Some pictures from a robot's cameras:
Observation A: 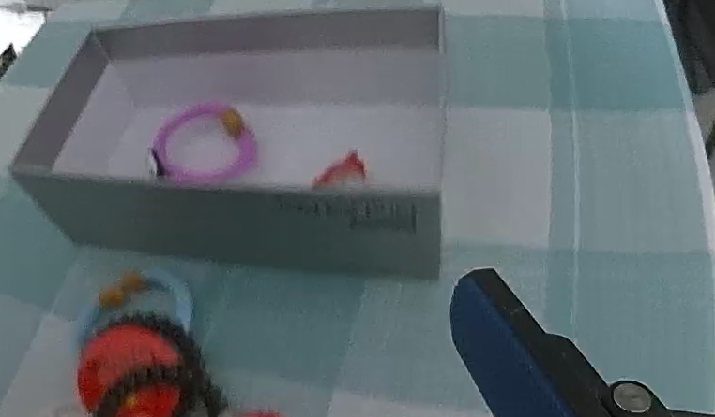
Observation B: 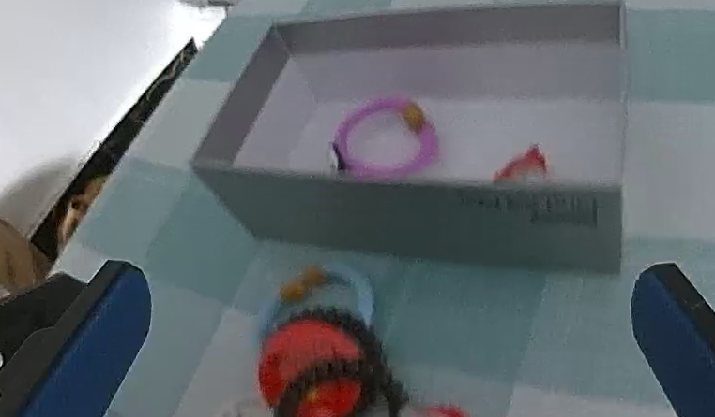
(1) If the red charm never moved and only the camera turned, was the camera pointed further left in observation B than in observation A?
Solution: yes
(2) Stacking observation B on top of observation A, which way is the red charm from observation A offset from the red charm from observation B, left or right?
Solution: left
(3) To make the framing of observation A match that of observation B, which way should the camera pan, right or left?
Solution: left
